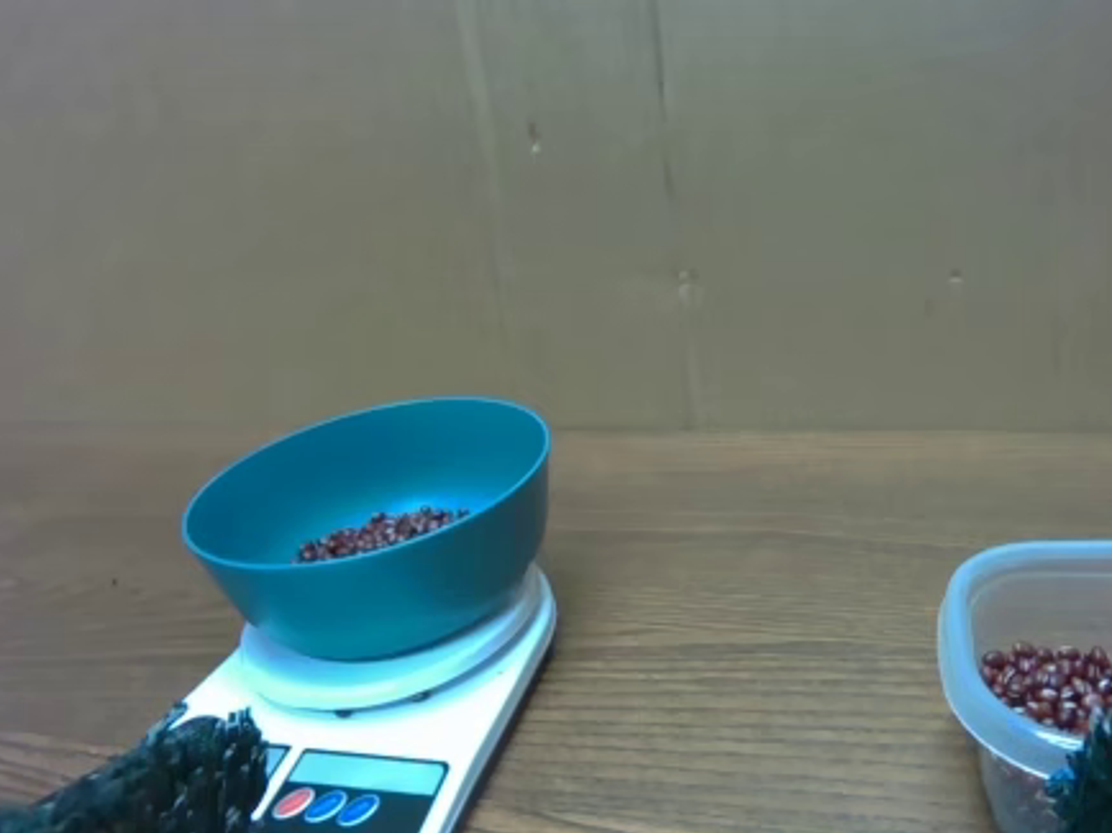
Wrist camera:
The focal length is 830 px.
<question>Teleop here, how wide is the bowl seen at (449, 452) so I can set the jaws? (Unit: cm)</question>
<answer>13.9cm.</answer>
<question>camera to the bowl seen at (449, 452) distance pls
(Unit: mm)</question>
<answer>463mm.</answer>
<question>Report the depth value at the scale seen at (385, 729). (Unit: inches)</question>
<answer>13.5in.</answer>
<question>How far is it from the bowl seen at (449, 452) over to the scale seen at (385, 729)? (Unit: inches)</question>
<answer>6.5in.</answer>
